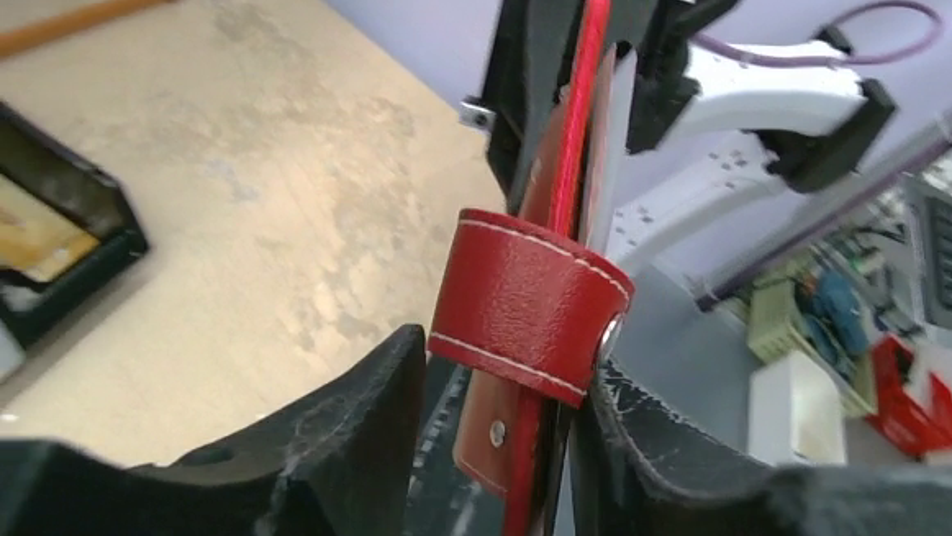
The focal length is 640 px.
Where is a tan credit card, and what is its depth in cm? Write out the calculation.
Location: (41, 243)
Edges: (9, 268), (50, 208)
Size in pixels = sqrt((50 - 9)^2 + (268 - 208)^2) = 73 px
True size: about 5.5 cm
Depth = focal length * true size / size in pixels = 640 * 5.5 / 73 = 48.2 cm
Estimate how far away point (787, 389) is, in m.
0.878
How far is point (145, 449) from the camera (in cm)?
46.3
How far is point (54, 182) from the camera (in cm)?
48.8
